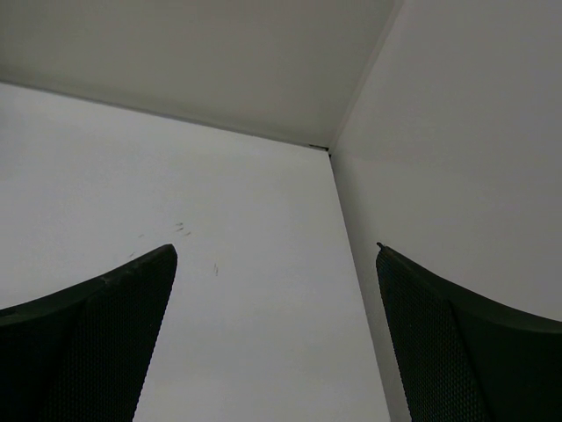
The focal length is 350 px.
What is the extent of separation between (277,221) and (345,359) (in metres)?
0.248

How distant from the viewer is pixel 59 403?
0.249 ft

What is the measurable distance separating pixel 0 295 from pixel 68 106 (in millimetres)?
390

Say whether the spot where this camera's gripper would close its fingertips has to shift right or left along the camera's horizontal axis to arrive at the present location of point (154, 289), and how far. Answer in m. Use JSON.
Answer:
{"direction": "left", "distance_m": 0.043}

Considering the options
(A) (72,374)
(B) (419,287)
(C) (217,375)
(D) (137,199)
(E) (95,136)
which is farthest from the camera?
(E) (95,136)

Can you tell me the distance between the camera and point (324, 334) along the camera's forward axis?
1.581ft

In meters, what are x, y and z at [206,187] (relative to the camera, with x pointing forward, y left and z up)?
(0.606, 0.144, 0.036)

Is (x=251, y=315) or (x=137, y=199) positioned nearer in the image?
(x=251, y=315)

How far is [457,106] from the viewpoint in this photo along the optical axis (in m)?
0.458

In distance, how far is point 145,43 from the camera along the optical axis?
0.635 m

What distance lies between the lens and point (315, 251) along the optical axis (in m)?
0.583

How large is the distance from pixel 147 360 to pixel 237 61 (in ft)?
2.140

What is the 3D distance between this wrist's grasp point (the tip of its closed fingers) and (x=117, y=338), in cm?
6.9

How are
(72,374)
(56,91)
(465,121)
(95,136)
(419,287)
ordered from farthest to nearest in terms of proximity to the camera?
(56,91)
(95,136)
(465,121)
(419,287)
(72,374)

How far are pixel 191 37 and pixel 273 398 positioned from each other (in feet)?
1.998

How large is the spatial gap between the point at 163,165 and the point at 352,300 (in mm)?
396

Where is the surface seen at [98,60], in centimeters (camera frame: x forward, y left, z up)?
(64.9, 36.2, 28.2)

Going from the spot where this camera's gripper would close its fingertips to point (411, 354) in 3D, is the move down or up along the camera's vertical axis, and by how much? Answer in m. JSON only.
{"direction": "down", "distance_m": 0.026}

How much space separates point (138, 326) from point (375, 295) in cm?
49.7

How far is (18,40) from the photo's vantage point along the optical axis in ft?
2.026

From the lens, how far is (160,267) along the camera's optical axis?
0.431 ft

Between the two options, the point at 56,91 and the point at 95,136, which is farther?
the point at 56,91

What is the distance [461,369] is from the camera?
7.5cm

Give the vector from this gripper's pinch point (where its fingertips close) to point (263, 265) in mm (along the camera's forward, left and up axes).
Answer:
(382, 33, -68)

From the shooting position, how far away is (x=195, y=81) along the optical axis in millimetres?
695

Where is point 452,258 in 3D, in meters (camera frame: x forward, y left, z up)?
(0.436, -0.208, -0.063)

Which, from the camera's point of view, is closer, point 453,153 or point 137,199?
point 453,153
